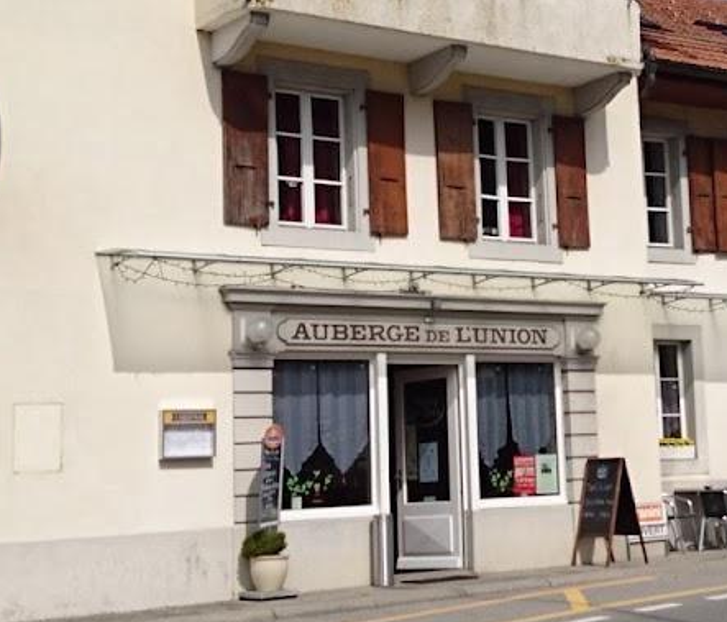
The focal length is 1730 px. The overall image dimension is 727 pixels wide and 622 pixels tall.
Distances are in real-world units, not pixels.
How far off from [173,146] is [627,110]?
6.28 m

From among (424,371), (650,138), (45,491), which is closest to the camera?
(45,491)

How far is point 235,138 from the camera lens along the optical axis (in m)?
17.2

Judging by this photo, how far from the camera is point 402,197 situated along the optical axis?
18259 mm

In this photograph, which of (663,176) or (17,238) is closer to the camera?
(17,238)

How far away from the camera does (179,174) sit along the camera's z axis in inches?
662

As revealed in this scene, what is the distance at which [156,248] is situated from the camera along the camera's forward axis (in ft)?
54.2

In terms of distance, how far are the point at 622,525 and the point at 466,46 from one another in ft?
18.0

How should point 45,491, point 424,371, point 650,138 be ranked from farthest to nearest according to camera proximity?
1. point 650,138
2. point 424,371
3. point 45,491

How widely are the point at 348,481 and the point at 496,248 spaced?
3.20 metres

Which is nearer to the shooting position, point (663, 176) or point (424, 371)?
point (424, 371)

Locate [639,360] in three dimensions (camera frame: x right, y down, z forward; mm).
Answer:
(3211, 573, 20044)

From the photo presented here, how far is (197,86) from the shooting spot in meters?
17.1

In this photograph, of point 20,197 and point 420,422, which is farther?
point 420,422

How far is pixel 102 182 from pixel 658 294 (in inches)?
285

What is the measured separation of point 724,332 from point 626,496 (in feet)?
13.4

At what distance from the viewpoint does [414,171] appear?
18.5 metres

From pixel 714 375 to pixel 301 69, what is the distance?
7.42m

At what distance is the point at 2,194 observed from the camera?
51.6ft

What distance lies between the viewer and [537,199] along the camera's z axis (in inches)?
770

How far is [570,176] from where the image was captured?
64.3ft

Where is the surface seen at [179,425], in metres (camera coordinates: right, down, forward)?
(-1.73, 1.08, 16.41)

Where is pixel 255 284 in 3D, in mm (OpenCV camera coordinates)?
(-1057, -260, 16933)
